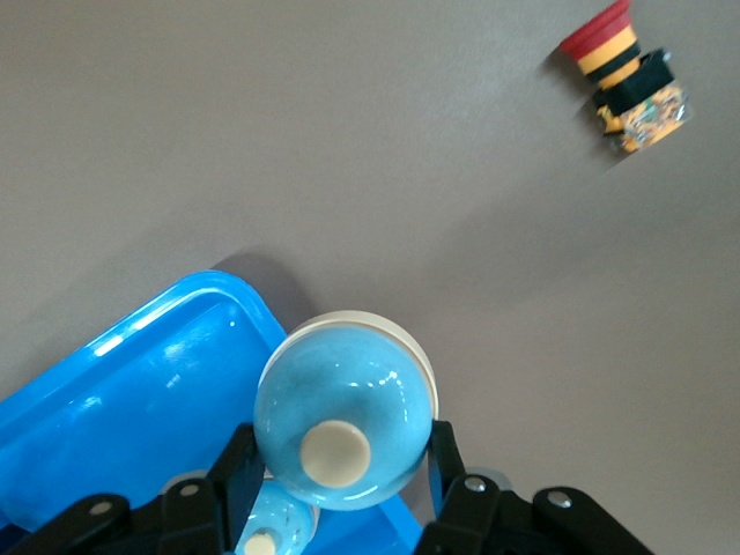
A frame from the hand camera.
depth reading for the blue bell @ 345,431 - 4.8 inches.
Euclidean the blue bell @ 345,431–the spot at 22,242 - 11.9 inches.
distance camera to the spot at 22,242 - 11.9 inches.
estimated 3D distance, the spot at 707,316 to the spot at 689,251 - 1.8 inches.
